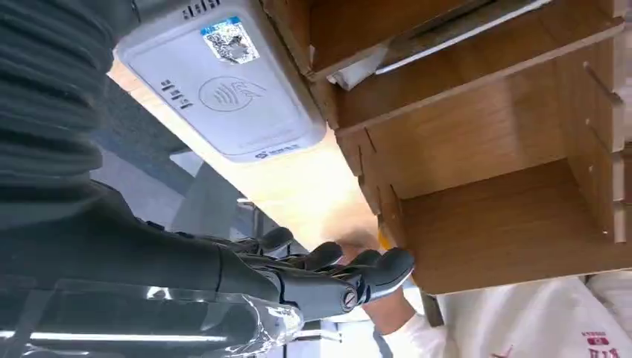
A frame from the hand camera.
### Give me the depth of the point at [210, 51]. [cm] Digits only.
16.7

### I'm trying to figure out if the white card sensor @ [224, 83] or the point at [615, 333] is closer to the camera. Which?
white card sensor @ [224, 83]

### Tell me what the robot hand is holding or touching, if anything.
Possibly the edge of the wooden shelf

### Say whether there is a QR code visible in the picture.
Yes, there is a QR code on a sticker.

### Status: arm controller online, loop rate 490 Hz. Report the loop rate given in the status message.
490 Hz

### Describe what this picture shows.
A black robotic hand reaches beside a wooden shelf unit with open compartments, near a pale grey device with a contactless symbol, while a person's hand and light clothing are visible at the bottom.

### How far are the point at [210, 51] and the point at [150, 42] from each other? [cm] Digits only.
2.9

